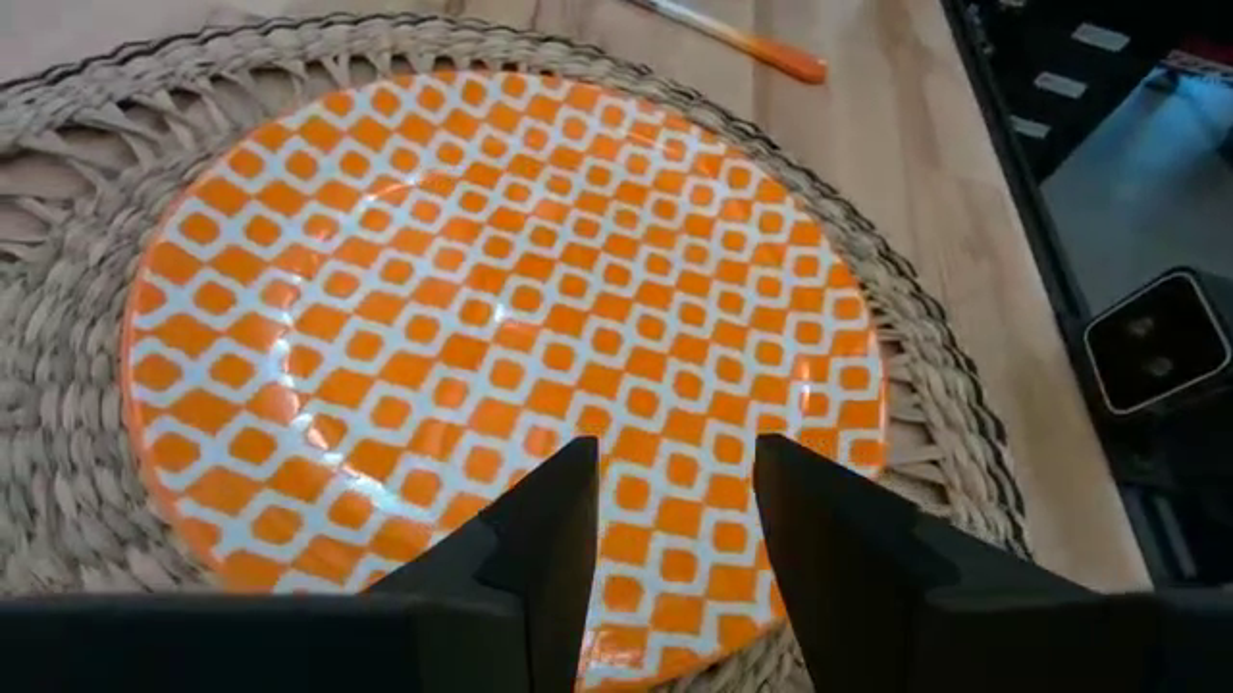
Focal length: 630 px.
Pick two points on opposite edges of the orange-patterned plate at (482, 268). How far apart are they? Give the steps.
Actual size: about 20.9 cm
Edges: (142, 263), (880, 463)
Size in pixels = sqrt((880 - 142)^2 + (463 - 263)^2) = 765 px
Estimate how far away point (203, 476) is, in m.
0.141
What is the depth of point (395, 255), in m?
0.199
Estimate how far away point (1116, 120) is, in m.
2.124
